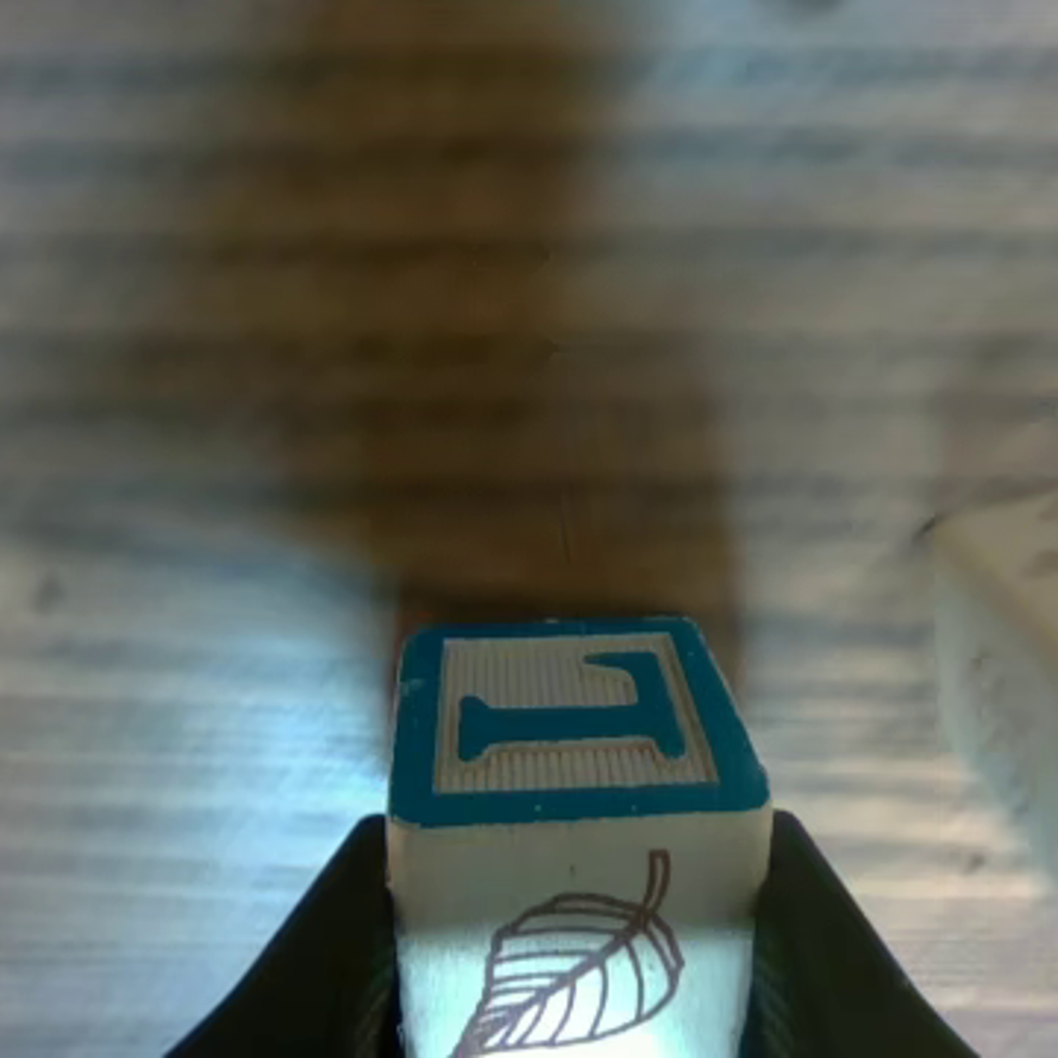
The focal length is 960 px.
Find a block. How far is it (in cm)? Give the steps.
Location: (580, 818)
Opposite edges: (389, 837), (768, 837)
Size in pixels = 768 - 389 = 379 px
Physical size ~ 3.0 cm
Distance from the camera = focal length * physical size / size in pixels = 960 * 3.0 / 379 = 7.6 cm
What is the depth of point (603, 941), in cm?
7.7
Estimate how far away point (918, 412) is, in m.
0.091
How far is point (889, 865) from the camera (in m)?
0.119
